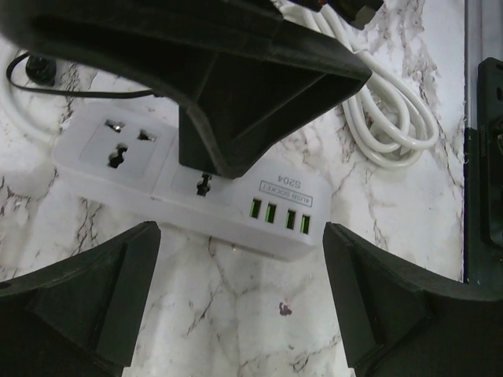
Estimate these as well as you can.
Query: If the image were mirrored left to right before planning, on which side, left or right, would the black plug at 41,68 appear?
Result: right
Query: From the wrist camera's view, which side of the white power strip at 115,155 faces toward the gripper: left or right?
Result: right
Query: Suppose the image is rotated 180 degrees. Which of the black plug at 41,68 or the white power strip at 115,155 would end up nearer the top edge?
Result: the white power strip
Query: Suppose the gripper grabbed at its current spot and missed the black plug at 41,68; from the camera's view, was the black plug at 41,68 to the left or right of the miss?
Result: left
